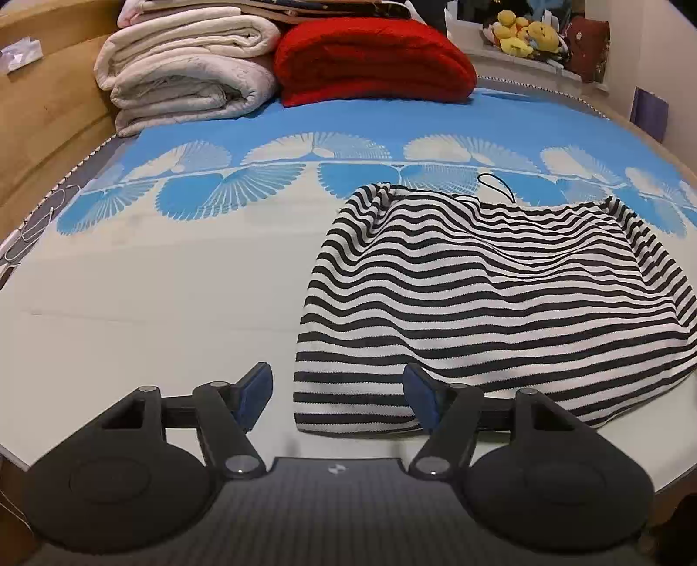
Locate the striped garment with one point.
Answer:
(500, 300)

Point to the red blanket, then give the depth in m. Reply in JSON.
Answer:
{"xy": [370, 65], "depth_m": 0.732}

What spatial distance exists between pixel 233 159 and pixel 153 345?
436 millimetres

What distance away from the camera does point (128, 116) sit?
78.8 cm

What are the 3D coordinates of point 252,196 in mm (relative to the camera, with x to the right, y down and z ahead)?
(-143, -149, 481)

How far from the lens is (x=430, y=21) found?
773 millimetres

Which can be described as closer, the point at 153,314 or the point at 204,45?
the point at 153,314

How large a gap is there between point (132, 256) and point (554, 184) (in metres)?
0.738

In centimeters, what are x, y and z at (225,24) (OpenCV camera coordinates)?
(-33.9, -76.7, 64.6)

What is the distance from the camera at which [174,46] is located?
2.167ft

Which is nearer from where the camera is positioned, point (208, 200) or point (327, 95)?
point (208, 200)

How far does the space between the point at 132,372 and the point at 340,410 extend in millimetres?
224

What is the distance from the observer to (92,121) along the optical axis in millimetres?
734

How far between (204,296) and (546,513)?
36.5cm

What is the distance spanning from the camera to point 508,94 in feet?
2.906

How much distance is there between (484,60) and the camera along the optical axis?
104.9 centimetres

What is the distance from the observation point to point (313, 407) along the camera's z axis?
23.6 centimetres

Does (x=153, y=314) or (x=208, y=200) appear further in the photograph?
(x=208, y=200)

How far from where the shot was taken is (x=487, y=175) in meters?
0.515
